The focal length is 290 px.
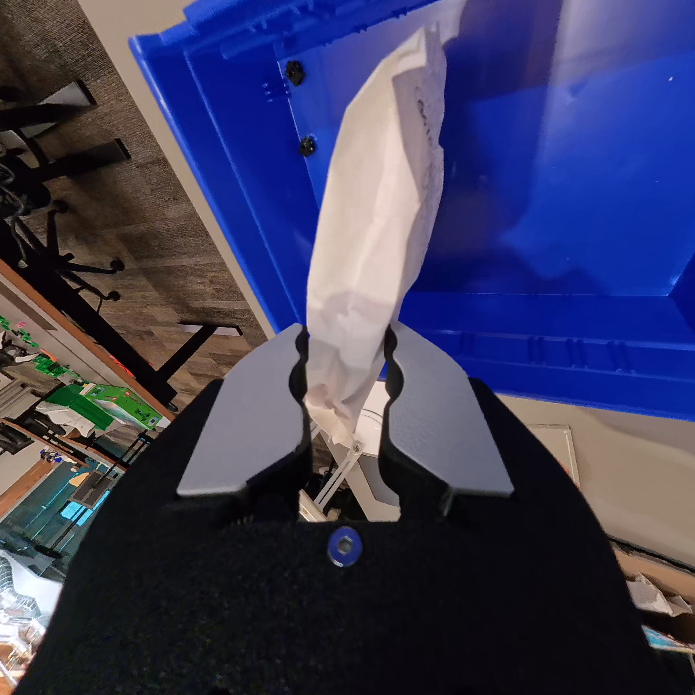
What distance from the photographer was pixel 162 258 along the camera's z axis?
67.40 inches

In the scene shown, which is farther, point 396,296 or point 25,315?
point 25,315

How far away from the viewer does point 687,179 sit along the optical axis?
167 millimetres

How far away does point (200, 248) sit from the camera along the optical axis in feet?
5.072

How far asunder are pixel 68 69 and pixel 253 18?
1693mm

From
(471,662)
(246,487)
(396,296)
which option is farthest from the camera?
(396,296)

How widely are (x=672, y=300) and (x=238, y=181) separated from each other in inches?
12.10

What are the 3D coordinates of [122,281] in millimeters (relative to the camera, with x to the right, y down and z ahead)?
(-1583, -462, 2048)

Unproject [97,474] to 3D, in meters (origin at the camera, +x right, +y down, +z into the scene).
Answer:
(-2.612, 1.320, 3.043)

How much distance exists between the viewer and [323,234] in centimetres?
10.2

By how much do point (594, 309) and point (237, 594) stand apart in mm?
275

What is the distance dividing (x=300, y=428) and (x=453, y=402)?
44 millimetres

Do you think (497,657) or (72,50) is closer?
(497,657)

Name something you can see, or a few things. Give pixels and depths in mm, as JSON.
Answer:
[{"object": "big blue plastic bin", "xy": [545, 188], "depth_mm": 193}, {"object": "green box", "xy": [109, 406], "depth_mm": 1323}, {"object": "white paper bag", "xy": [379, 210], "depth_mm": 92}]

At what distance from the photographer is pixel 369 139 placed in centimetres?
8.7

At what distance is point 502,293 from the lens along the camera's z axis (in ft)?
0.832

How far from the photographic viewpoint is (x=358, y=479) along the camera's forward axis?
27.96 inches

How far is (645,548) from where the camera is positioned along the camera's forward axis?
471mm
